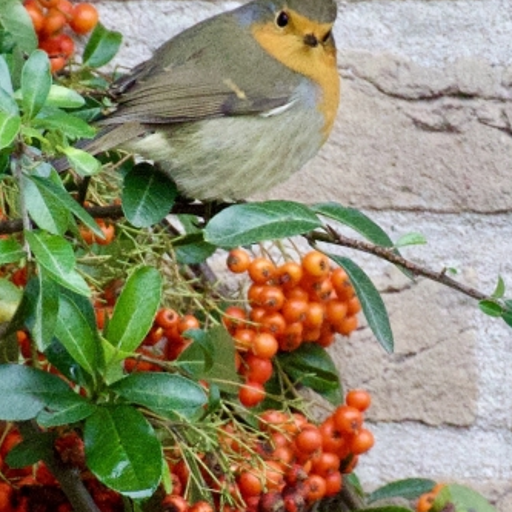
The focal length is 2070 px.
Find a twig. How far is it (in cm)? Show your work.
Pixel: (392, 259)
Opposite edges: (306, 232), (488, 297)
Apparent size = sqrt((488 - 306)^2 + (297 - 232)^2) = 193 px
Real size: about 7.8 cm
Depth = focal length * real size / apparent size = 2070 * 7.8 / 193 = 83.7 cm
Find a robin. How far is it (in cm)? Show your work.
Pixel: (234, 96)
Opposite edges: (93, 151), (335, 13)
Apparent size = sqrt((335 - 93)^2 + (151 - 13)^2) = 279 px
Real size: about 12.6 cm
Depth = focal length * real size / apparent size = 2070 * 12.6 / 279 = 93.5 cm
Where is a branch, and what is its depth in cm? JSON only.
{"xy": [54, 462], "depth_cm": 82.6}
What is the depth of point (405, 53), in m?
0.98
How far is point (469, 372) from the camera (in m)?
0.99
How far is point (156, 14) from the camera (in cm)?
98.1
